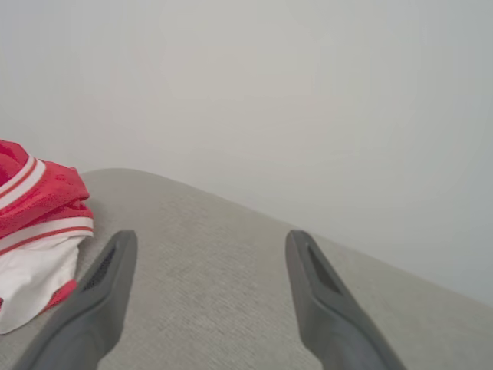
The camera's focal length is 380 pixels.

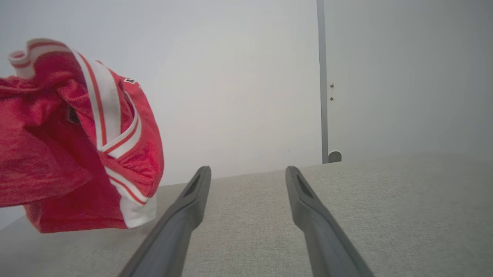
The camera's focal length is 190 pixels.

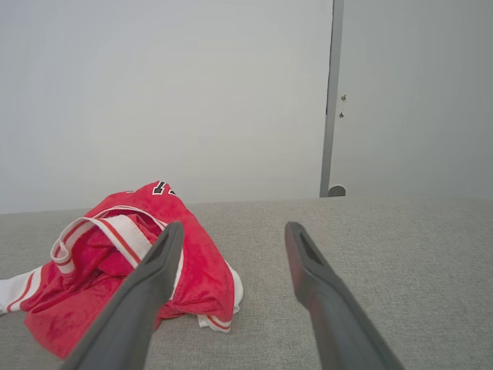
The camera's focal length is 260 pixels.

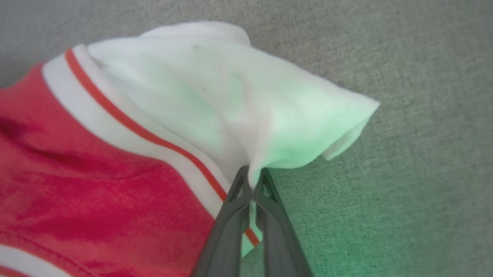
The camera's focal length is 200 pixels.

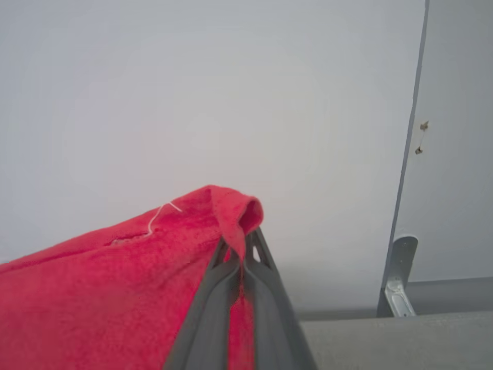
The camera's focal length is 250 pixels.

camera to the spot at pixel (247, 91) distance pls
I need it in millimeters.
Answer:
269
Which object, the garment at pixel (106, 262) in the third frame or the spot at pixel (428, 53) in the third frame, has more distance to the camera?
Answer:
spot at pixel (428, 53) in the third frame
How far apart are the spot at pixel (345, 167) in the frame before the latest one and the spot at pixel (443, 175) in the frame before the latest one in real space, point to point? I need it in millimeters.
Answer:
42
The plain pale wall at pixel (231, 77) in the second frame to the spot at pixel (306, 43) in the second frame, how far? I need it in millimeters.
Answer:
206
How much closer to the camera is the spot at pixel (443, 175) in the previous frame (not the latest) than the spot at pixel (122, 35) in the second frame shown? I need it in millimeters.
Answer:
390
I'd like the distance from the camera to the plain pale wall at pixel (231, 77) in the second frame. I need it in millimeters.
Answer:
508
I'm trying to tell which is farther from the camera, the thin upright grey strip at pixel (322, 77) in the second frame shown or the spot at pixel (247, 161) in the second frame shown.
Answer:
spot at pixel (247, 161) in the second frame shown
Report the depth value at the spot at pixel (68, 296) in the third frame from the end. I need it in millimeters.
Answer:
217
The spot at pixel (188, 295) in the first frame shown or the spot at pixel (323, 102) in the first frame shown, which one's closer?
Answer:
spot at pixel (188, 295) in the first frame shown
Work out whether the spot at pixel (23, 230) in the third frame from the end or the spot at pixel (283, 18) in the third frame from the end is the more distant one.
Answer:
spot at pixel (283, 18) in the third frame from the end
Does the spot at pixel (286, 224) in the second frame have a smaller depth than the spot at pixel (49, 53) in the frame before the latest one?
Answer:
no
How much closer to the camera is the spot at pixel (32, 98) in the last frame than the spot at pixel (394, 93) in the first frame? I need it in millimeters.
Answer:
173
